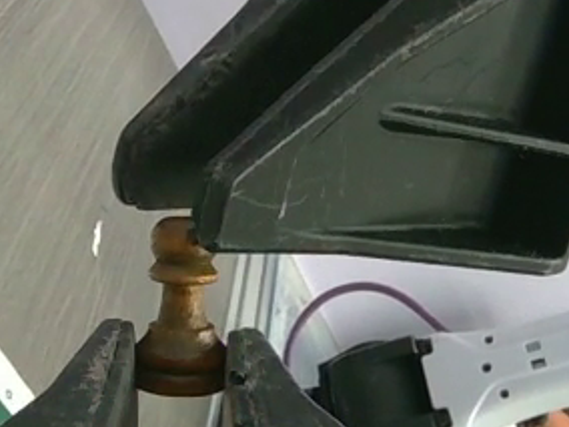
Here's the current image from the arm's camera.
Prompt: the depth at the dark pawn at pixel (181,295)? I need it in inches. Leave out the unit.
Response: 5.2

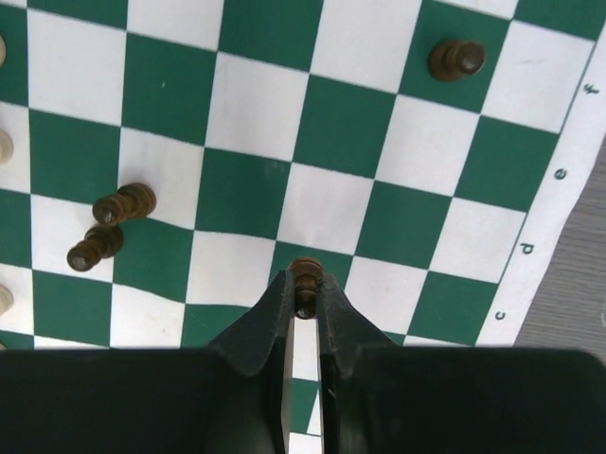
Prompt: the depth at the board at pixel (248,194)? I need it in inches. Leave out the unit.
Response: 7.2

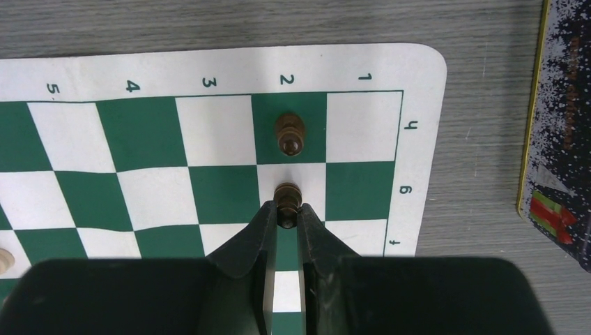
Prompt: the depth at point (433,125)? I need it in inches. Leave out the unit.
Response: 6.1

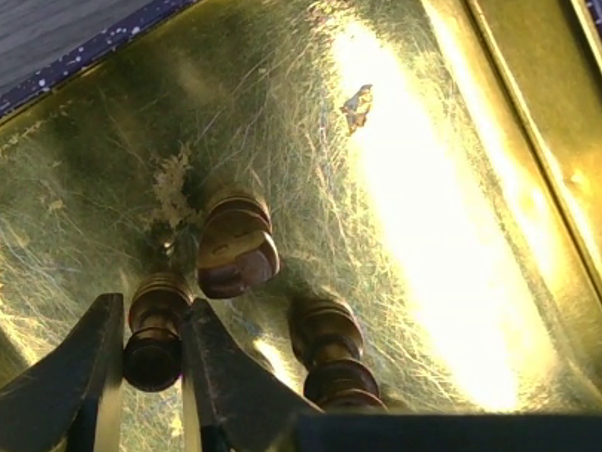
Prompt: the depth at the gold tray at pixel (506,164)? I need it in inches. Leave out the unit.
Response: 6.6

